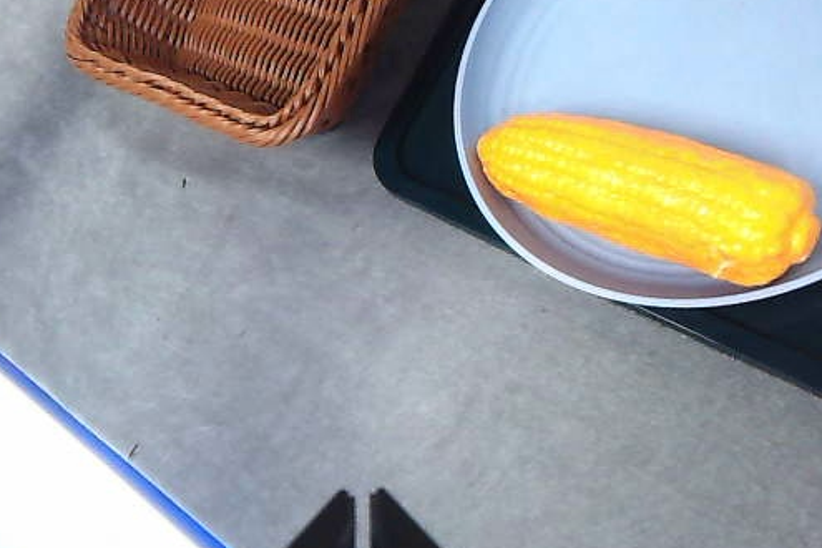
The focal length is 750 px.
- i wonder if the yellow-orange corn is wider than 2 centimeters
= Yes
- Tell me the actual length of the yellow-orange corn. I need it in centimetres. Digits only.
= 13.5
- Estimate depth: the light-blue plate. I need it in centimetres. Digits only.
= 34.0
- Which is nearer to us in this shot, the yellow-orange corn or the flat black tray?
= yellow-orange corn
